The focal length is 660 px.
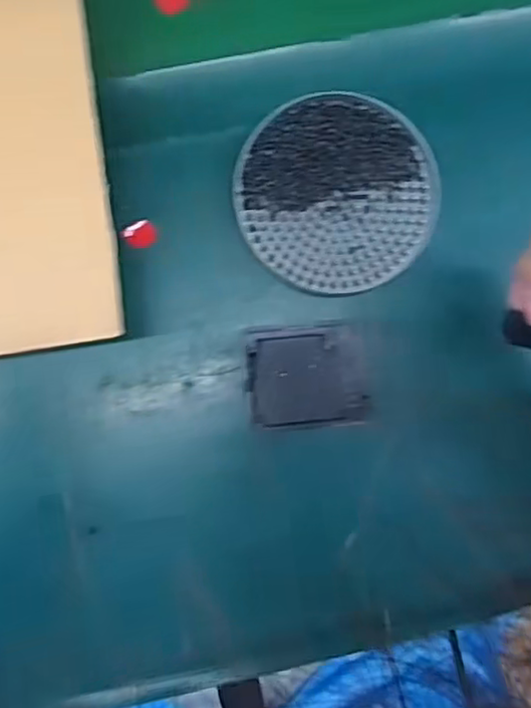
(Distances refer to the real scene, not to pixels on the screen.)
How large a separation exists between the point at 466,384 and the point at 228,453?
6.98 inches

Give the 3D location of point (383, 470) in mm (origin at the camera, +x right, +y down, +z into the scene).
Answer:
(85, 83, 469)

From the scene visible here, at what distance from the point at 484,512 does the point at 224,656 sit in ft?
0.694

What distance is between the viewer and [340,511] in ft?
1.577

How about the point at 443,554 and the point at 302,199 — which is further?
the point at 443,554

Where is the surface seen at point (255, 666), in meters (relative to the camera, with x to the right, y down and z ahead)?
(-0.007, 0.225, 0.477)

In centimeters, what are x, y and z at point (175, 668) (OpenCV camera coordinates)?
(-6.4, 22.2, 46.8)

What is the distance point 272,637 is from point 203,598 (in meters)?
0.058

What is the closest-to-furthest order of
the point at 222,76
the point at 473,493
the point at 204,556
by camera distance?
the point at 222,76 < the point at 473,493 < the point at 204,556

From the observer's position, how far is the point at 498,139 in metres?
0.405

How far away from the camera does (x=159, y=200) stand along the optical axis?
1.270 ft

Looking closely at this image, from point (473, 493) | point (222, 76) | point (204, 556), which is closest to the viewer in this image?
point (222, 76)

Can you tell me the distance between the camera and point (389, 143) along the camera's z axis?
0.381 m

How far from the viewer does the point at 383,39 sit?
38.6cm

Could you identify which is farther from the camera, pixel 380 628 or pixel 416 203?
pixel 380 628

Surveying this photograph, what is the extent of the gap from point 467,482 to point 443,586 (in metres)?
0.075

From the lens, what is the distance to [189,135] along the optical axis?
0.384 metres

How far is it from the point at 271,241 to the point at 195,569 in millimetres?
250

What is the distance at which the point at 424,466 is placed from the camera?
457 mm

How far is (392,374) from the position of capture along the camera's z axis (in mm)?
456

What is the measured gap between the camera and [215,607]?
481 mm

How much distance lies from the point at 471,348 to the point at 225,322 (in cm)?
16.5

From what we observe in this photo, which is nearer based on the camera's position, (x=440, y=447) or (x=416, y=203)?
(x=416, y=203)
